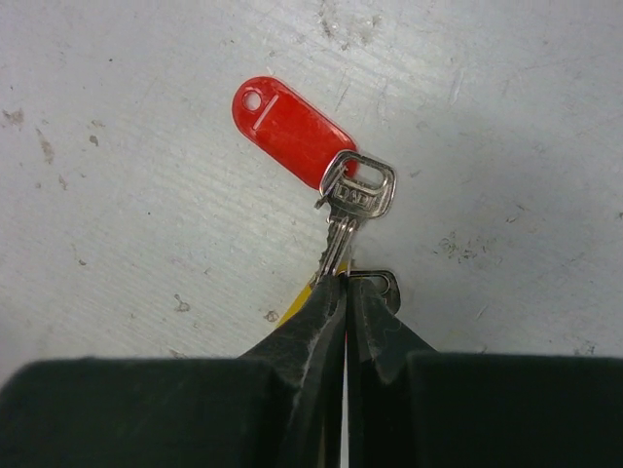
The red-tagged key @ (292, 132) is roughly 0.9 inches across.
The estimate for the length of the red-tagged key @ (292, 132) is 1.6 inches.
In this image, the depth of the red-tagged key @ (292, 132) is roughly 5.7 inches.
